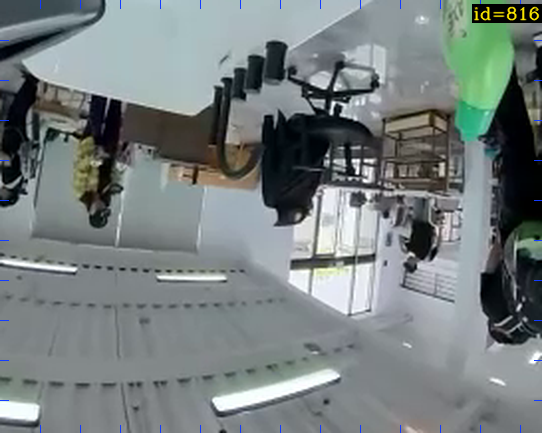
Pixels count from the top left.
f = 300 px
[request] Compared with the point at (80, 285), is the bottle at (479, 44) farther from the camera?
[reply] No.
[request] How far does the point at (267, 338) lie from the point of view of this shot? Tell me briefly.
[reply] Estimated at 3.96 metres.
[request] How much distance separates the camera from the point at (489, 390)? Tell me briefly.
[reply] Estimated at 2.28 metres.
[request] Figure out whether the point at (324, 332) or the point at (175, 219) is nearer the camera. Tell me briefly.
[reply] The point at (324, 332) is nearer the lens.
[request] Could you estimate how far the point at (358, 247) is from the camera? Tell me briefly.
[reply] About 5.16 metres.
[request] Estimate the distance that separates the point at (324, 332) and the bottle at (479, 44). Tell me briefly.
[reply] Straight line: 4.46 metres.
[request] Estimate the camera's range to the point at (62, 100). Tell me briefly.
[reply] Estimated at 3.55 metres.
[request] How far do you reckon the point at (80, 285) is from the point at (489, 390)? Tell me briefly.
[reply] 5.21 metres or so.
